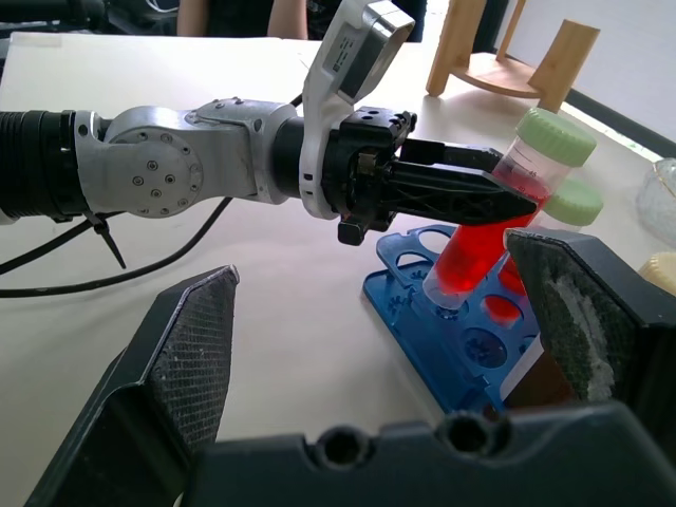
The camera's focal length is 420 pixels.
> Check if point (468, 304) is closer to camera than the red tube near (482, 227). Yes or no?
No.
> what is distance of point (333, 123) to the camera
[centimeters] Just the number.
21.0
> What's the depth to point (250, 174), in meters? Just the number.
0.234
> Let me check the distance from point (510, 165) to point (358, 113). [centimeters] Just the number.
8.1
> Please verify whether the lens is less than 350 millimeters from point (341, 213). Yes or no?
Yes.
